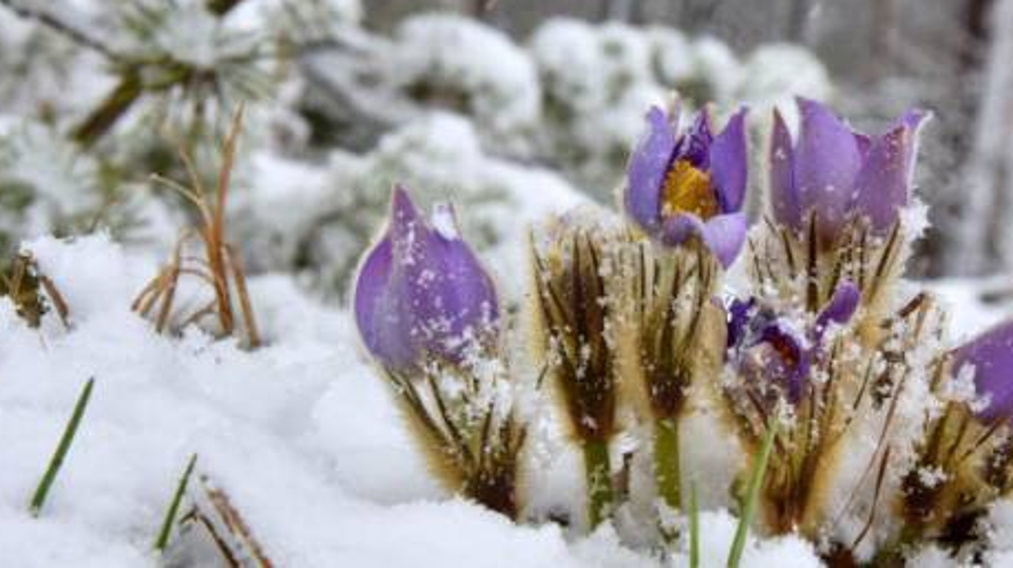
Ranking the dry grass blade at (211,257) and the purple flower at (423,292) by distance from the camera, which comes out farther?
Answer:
the dry grass blade
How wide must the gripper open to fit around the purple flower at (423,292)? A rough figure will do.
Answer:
35 millimetres
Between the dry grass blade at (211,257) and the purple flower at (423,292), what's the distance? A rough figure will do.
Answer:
132 millimetres
